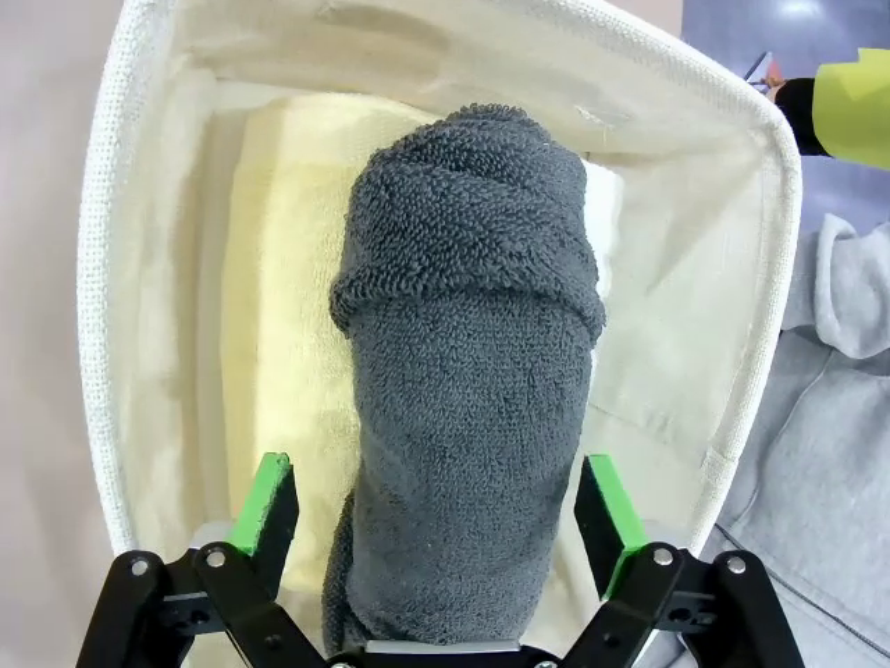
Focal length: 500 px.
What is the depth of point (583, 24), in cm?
11.8
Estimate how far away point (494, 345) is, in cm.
11.5
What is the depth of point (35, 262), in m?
0.18
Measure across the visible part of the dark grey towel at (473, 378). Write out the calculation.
Real span ≈ 6.1 cm
Endpoints: (353, 376), (588, 381)
Apparent span = √((588 − 353)² + (381 − 376)²) = 235 px
